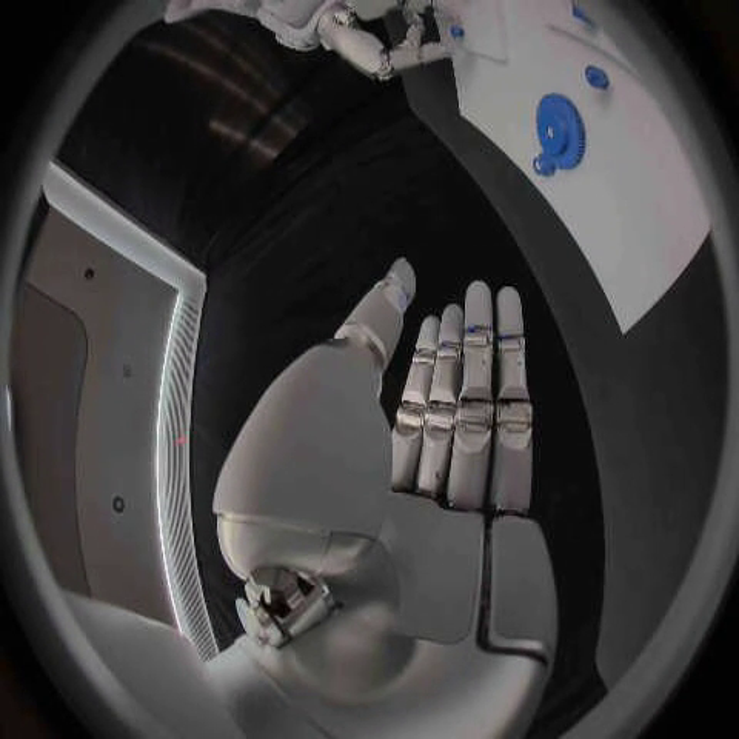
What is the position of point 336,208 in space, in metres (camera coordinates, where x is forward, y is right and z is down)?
(1.029, -0.198, -0.719)

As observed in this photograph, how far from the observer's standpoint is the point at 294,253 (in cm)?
109.3

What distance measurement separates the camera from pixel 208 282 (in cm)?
156.9

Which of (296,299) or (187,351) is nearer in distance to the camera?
(296,299)

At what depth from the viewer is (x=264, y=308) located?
43.89 inches

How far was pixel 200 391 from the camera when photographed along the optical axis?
1292 millimetres

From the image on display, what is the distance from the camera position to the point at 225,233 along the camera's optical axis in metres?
1.365

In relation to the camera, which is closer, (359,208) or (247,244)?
(359,208)

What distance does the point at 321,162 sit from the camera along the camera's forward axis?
3.811 feet

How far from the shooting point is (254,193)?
119.9cm

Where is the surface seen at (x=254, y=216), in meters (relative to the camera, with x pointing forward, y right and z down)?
(1.348, -0.931, -0.979)

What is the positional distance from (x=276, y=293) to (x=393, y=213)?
717 millimetres

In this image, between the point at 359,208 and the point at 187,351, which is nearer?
the point at 359,208

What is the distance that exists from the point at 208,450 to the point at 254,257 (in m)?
1.128

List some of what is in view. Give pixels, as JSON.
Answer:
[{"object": "gear", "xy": [558, 119]}]

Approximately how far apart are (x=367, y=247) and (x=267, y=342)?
65.4cm

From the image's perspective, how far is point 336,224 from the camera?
1.004 metres

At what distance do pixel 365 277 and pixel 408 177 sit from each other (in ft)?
1.644
